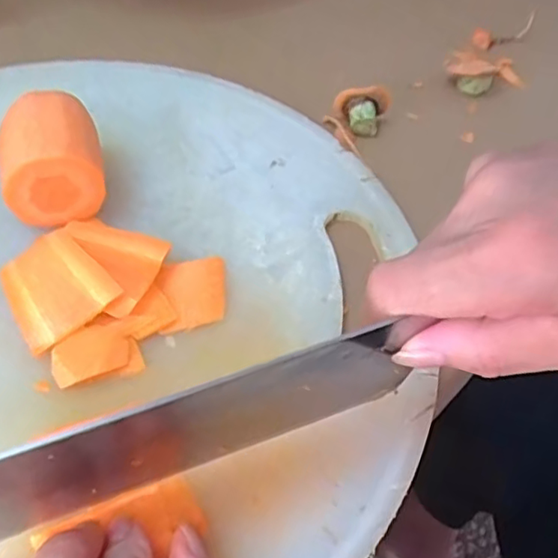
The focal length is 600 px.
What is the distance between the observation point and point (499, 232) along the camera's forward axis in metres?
0.15

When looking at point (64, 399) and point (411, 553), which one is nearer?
point (64, 399)

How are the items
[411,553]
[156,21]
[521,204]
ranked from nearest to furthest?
[521,204]
[411,553]
[156,21]

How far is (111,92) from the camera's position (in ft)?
1.21

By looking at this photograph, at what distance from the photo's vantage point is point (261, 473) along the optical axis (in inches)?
9.01

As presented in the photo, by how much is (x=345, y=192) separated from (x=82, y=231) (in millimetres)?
140

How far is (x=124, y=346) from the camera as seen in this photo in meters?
0.26

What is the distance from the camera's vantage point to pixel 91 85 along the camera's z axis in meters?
0.37

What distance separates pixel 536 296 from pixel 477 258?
0.057 ft

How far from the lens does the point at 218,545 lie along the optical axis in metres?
0.21

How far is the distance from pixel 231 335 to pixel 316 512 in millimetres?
84

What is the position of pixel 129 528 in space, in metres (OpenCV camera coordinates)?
(-0.048, 0.081, 0.195)

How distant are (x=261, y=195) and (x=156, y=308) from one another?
0.10 metres

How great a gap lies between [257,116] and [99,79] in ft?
0.34

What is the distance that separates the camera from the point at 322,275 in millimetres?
292

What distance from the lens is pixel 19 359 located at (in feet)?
0.82

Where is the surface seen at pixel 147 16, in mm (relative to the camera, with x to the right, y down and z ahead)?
(-187, -372, 834)

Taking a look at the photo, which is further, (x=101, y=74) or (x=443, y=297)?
(x=101, y=74)

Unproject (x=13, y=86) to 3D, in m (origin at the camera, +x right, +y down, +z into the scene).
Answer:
(-0.162, -0.117, 0.359)

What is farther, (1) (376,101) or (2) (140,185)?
(1) (376,101)

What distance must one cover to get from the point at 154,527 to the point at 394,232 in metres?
0.18

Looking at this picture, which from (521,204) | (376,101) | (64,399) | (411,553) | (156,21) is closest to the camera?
(521,204)

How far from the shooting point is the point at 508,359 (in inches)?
6.85
